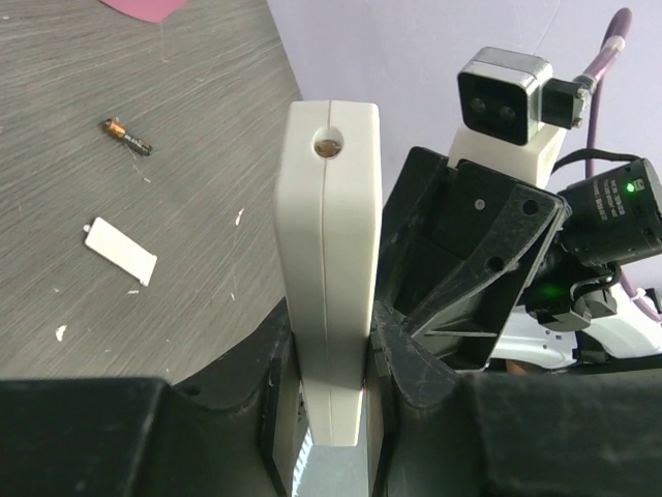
- Say the depth of the remote control at 328,238.
A. 9cm
B. 6cm
- A
- Compute the depth of the spot at pixel 656,313 in camera coordinates.
A. 13cm
B. 46cm
C. 30cm
D. 20cm
- B
- Which one is more distant from the lens: the spot at pixel 294,211 or the spot at pixel 614,239?
A. the spot at pixel 294,211
B. the spot at pixel 614,239
- B
- Need depth of the spot at pixel 228,178 from the camera.
A. 215cm
B. 102cm
C. 48cm
D. 23cm
- C
